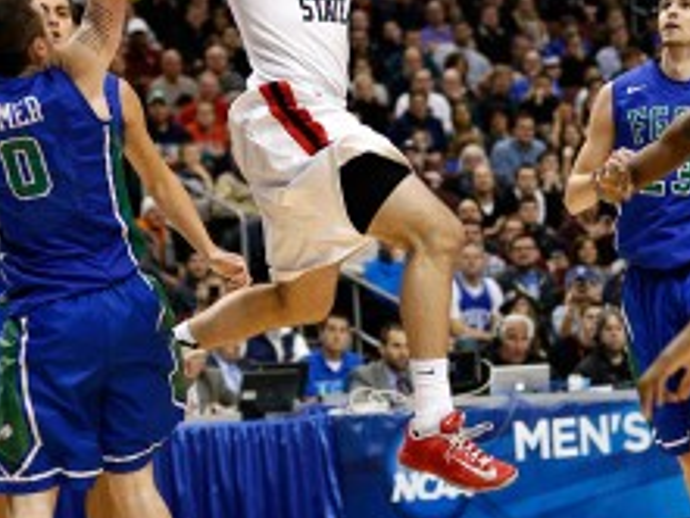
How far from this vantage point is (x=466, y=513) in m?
13.0

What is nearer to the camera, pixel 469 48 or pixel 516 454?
pixel 516 454

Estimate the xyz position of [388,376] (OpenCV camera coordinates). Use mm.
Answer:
(223, 598, 12874)

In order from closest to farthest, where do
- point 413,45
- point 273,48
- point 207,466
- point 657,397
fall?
1. point 657,397
2. point 273,48
3. point 207,466
4. point 413,45

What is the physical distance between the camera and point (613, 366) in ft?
44.7

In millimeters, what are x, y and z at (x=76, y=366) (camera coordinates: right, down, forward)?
(-769, 309, 7202)

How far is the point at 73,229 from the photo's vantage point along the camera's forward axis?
723 centimetres

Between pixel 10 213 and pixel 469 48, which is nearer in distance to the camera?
pixel 10 213

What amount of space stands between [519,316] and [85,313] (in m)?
6.15

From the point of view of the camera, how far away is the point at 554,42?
62.7 feet

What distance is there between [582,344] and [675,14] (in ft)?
19.7

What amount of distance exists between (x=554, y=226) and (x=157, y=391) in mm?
9084

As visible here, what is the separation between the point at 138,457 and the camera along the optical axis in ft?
24.1

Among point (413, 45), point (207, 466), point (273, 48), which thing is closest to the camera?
point (273, 48)

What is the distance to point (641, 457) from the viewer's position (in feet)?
44.8

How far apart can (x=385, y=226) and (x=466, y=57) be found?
35.2ft

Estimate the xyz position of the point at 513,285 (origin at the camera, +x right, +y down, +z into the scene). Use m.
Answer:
(0.97, 0.15, 14.51)

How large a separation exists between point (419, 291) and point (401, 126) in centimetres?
929

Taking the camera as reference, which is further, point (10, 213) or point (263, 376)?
point (263, 376)

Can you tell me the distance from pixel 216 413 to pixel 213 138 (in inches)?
143

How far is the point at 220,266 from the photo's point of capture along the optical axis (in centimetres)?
764

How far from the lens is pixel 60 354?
7.18 m

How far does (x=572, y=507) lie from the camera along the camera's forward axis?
1342 cm
